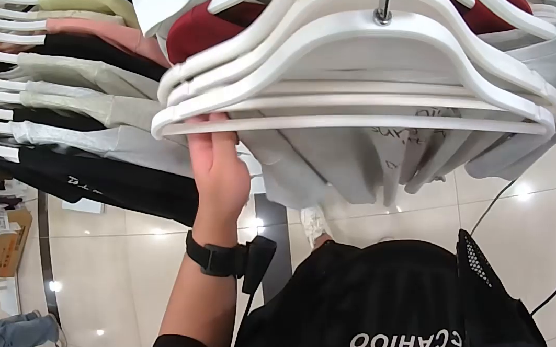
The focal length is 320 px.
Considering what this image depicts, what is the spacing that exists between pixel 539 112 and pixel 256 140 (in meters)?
0.294

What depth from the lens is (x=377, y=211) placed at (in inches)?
55.09

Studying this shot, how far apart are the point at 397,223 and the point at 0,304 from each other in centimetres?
279.7

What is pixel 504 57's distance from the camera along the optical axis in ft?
0.570

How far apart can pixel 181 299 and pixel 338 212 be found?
1.088 m

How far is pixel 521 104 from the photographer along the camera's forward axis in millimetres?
178

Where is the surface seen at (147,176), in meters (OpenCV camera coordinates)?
(-0.162, 0.003, 0.378)

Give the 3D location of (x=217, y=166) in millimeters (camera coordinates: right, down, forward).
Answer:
(-60, -8, 317)

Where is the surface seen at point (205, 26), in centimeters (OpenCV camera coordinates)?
(-6.4, -13.0, 25.8)

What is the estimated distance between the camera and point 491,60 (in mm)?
160

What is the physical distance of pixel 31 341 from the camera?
4.397 feet

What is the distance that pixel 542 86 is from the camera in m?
0.179

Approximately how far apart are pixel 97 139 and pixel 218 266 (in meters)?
0.196

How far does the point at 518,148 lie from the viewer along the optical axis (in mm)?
353

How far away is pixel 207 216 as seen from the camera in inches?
13.59

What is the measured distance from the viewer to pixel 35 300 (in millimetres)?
1613

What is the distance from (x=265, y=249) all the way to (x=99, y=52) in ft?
1.171
